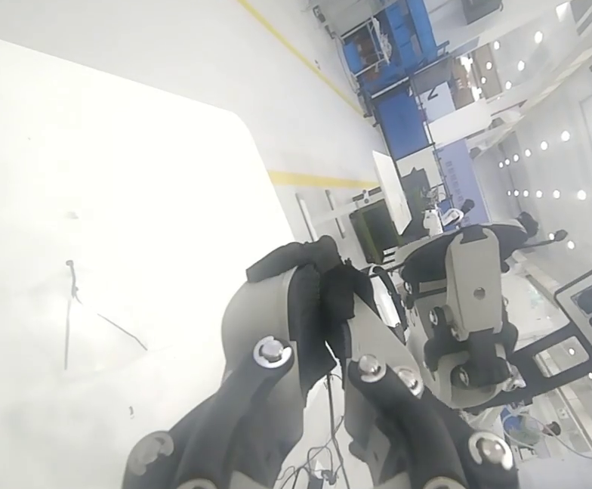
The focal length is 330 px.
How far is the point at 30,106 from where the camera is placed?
391 millimetres

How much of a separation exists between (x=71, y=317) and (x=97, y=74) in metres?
0.320

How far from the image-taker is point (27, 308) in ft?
1.020

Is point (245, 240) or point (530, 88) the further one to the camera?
point (530, 88)

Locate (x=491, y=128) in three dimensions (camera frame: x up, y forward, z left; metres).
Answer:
(2.147, 6.311, -3.762)

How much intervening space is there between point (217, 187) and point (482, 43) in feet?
20.230

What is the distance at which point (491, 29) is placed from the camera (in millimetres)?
4978

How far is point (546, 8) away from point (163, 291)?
21.585 feet

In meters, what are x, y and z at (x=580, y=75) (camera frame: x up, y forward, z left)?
(2.752, 5.427, -4.723)

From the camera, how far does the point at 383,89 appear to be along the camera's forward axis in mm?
5811

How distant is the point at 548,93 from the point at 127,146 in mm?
7664

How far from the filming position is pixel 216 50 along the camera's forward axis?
90.59 inches

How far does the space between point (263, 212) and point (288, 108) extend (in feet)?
8.482

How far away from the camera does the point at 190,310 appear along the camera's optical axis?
1.509ft

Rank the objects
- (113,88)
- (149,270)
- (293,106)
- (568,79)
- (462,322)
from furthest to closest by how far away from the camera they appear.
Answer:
(568,79) → (293,106) → (113,88) → (149,270) → (462,322)

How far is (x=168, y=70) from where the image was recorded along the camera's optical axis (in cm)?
180.2

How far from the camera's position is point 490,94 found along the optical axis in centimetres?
636.8

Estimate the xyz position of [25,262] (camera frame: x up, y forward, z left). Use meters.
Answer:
(-0.020, 0.326, 0.238)

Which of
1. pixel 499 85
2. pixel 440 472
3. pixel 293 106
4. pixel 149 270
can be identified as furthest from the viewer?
pixel 499 85

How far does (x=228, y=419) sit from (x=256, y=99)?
273.0 centimetres

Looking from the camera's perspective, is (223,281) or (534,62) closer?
(223,281)

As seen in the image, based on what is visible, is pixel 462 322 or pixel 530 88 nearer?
pixel 462 322

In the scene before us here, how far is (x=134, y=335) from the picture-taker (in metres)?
0.380
